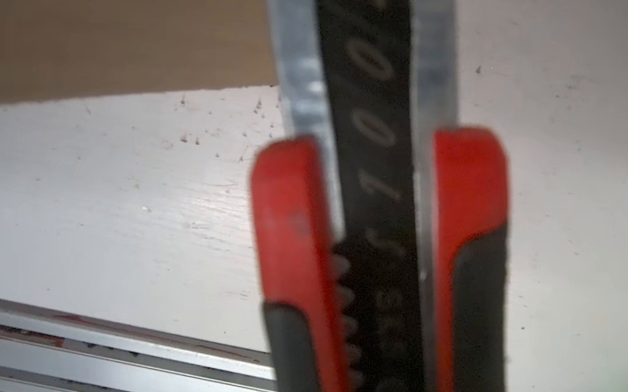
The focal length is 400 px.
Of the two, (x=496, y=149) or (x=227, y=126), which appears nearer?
(x=496, y=149)

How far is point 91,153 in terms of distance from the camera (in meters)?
0.249

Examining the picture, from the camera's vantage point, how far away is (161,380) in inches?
11.03

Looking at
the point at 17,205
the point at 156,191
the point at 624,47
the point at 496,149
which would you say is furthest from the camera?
the point at 17,205

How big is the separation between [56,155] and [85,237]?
43mm

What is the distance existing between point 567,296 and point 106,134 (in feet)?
0.853

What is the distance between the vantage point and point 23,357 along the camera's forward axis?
0.298m

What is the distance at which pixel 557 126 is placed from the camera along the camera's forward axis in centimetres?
18.3

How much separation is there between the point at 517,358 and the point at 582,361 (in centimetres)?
4.0

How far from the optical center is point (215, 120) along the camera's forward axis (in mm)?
228

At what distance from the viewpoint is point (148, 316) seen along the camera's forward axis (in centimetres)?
26.9

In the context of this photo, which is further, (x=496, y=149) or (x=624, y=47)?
(x=624, y=47)

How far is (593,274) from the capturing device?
7.61 inches

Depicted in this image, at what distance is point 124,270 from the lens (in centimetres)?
26.4

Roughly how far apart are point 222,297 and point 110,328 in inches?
2.98

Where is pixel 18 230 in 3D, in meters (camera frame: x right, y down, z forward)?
(-0.158, 0.021, 0.273)

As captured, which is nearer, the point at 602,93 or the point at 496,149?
the point at 496,149

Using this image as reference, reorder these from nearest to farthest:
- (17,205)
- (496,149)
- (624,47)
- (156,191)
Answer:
(496,149) → (624,47) → (156,191) → (17,205)

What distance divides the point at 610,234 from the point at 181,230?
0.235 meters

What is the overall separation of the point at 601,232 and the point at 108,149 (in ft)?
0.866

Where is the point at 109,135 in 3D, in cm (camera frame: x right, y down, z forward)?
(-9.9, -2.7, 24.4)

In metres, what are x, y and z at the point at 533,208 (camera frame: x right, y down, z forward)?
(0.116, 0.005, 0.194)

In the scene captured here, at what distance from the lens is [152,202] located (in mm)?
248
